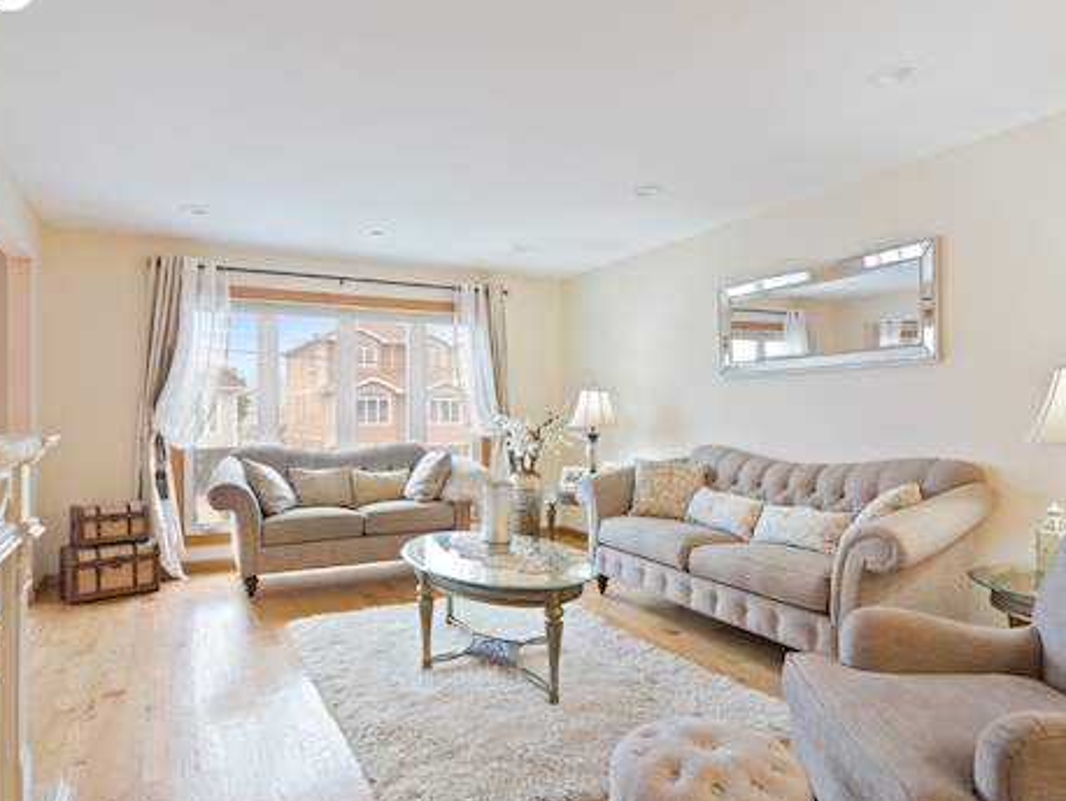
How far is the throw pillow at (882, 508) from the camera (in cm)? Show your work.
Opposite edges: (852, 519), (921, 494)
True span ≈ 33.7 cm
Apparent span = √((921 − 852)² + (519 − 494)²) = 73 px
Focal length ≈ 670 px
Depth = focal length × true span / apparent span = 670 × 33.7 / 73 = 309.3 cm
